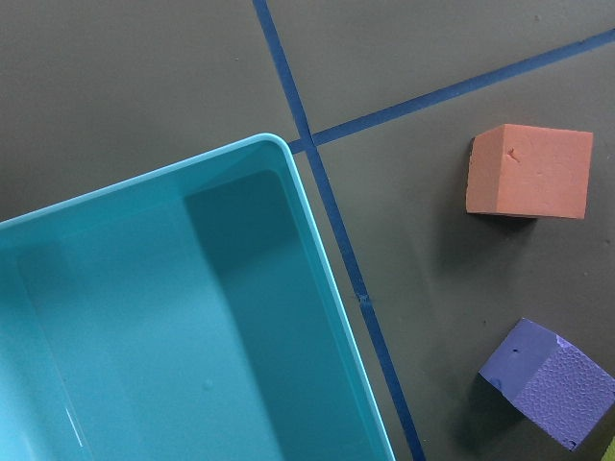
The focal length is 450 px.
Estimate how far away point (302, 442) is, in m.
0.369
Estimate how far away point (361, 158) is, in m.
0.358
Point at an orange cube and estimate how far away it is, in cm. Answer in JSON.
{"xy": [528, 172], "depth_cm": 30.4}
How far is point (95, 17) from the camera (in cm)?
34.3
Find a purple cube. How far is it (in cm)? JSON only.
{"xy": [548, 383], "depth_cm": 31.5}
